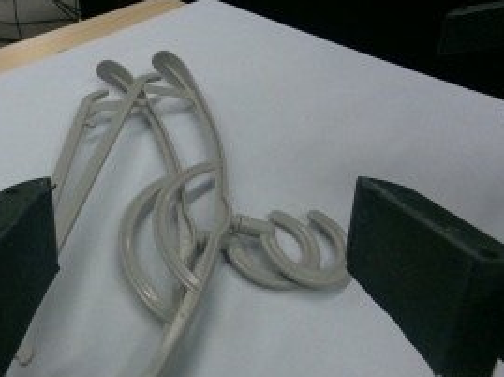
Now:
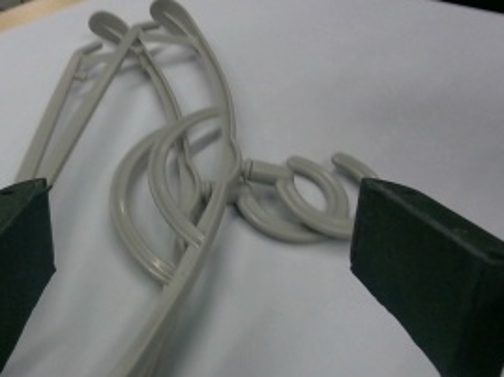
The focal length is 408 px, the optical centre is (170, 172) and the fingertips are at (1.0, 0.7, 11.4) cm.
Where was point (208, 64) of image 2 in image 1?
[204, 118]
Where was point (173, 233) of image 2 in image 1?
[172, 277]
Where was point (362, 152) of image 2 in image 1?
[334, 211]
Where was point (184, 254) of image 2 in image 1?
[183, 298]
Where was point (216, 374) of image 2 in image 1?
out of view
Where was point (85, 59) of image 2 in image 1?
[93, 106]
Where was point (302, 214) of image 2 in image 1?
[281, 265]
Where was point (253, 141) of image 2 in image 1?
[242, 195]
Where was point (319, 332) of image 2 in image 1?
[293, 368]
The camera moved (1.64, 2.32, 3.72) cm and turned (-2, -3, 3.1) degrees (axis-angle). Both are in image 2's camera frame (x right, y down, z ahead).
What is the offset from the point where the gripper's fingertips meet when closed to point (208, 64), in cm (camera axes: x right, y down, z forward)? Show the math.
Same point in image 1: (204, 118)
Lens distortion: small
Corrected for the turn = (204, 118) rotated by (2, 3, -3.1) degrees = (222, 101)
Shift in y = 101 - 64 = 37 px
Pixels from centre = 101 - 172 = -71 px
Depth = (focal length × move down - pixels from centre × move ahead) / shift = (408 × 2.32 - (-71) × 3.72) / 37 = (946.56 - (-264.12)) / 37 = 1210.68 / 37 = 32.7 cm
Right of the camera = (x - centre x) × depth / focal length = (208 - 170) × 32.7 / 408 = 3.0 cm
Down from the camera = (y - centre y) × depth / focal length = (64 - 172) × 32.7 / 408 = -8.7 cm
Offset = (right, down, depth) - fingertips = (3.0, -8.7, 32.7) - (1.0, 0.7, 11.4) = (2.0, -9.4, 21.3) cm
Would the fingertips close on that exact spot? no
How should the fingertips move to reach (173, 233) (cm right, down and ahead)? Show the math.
Same point in image 1: (172, 277)
Lens distortion: small
Corrected for the turn = (172, 277) rotated by (2, 3, -3.1) degrees = (199, 261)
Shift in y = 261 - 233 = 28 px
Pixels from centre = 261 - 172 = 89 px
Depth = (focal length × move down - pixels from centre × move ahead) / shift = (408 × 2.32 - 89 × 3.72) / 28 = (946.56 - 331.08) / 28 = 615.48 / 28 = 22.0 cm
Right of the camera = (x - centre x) × depth / focal length = (173 - 170) × 22.0 / 408 = 0.2 cm
Down from the camera = (y - centre y) × depth / focal length = (233 - 172) × 22.0 / 408 = 3.3 cm
Offset = (right, down, depth) - fingertips = (0.2, 3.3, 22.0) - (1.0, 0.7, 11.4) = (-0.8, 2.6, 10.6) cm
Would the fingertips close on that exact spot? no
